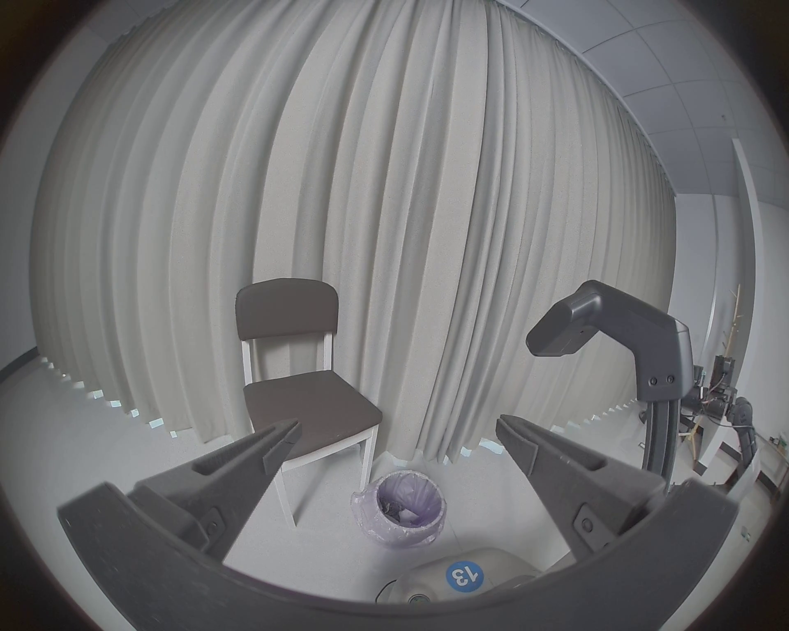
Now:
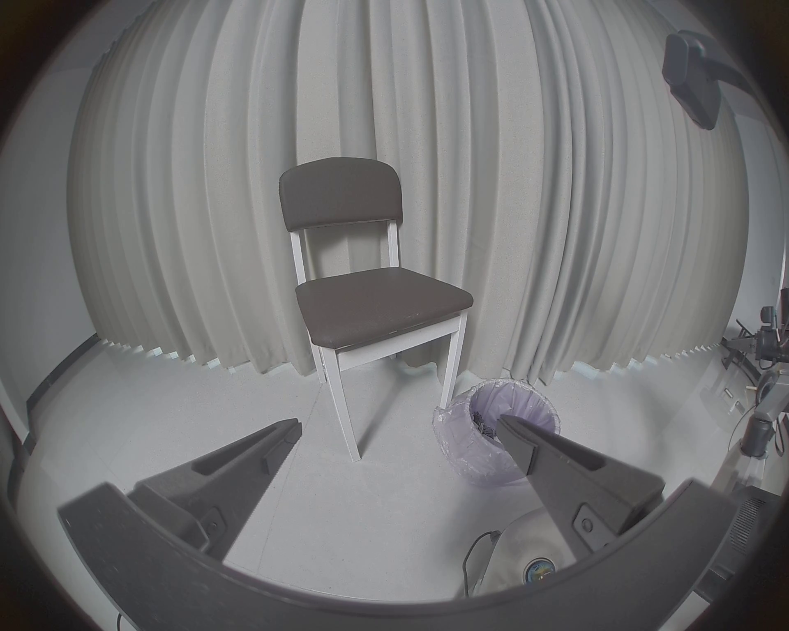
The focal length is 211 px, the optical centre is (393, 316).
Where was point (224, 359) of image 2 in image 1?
[168, 423]
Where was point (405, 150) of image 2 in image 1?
[345, 280]
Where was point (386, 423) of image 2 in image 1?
[315, 497]
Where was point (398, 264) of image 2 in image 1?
[331, 366]
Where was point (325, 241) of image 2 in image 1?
[270, 345]
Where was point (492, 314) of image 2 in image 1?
[405, 411]
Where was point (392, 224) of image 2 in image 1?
[328, 335]
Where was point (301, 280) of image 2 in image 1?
[248, 380]
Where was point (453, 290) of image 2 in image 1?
[369, 406]
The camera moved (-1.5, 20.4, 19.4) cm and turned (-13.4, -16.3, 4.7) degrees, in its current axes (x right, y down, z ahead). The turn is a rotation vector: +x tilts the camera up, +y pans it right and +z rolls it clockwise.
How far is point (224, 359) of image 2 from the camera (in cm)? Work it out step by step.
Match in image 1: (168, 423)
Lens distortion: too large to triangulate
Depth: about 83.7 cm
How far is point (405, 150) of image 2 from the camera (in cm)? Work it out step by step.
Match in image 1: (345, 280)
Lens distortion: too large to triangulate
Depth: about 54.9 cm
